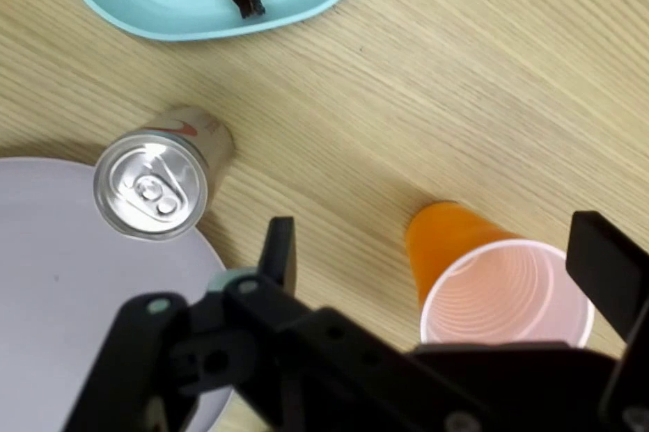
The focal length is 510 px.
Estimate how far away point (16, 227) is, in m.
0.34
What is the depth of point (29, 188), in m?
0.33
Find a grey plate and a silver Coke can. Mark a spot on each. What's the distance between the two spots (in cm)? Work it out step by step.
Grey plate: pixel (14, 273), depth ≈ 35.1 cm
Silver Coke can: pixel (163, 163), depth ≈ 24.1 cm
Difference in the image plane ≈ 15.8 cm
Depth difference = 35.1 - 24.1 = 11.0 cm
Straight-line distance = √(difference in the image plane² + depth difference²) = √(15.8² + 11.0²) = 19.3 cm
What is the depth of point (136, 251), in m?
0.35
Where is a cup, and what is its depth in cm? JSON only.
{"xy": [501, 296], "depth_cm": 34.2}
